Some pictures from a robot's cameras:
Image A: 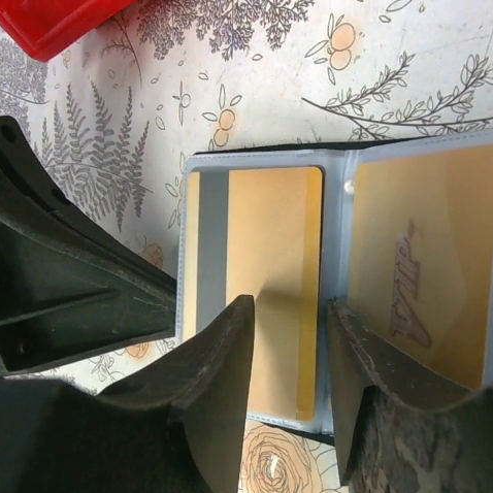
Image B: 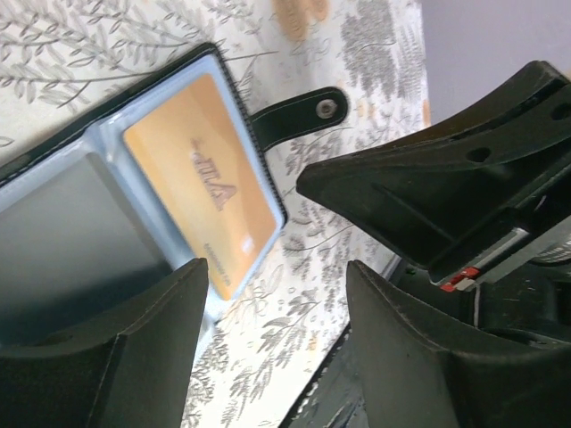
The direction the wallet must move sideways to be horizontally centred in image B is right.
